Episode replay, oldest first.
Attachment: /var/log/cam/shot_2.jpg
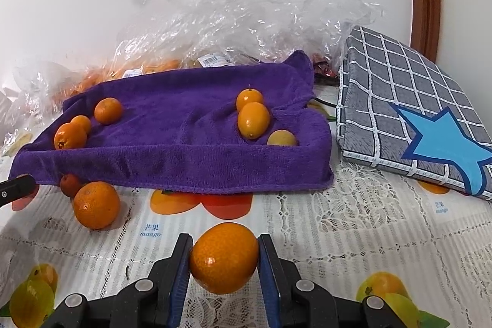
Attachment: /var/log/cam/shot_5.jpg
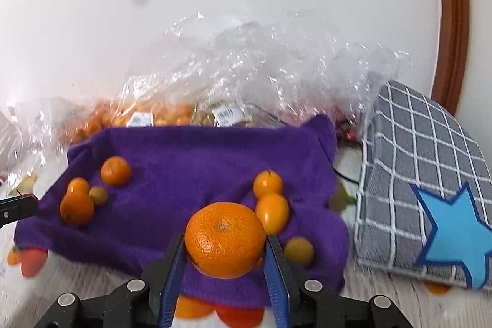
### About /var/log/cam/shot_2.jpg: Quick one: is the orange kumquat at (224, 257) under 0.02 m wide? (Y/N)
N

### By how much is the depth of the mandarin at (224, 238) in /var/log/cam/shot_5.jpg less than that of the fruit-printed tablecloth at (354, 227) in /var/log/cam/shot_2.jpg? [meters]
0.047 m

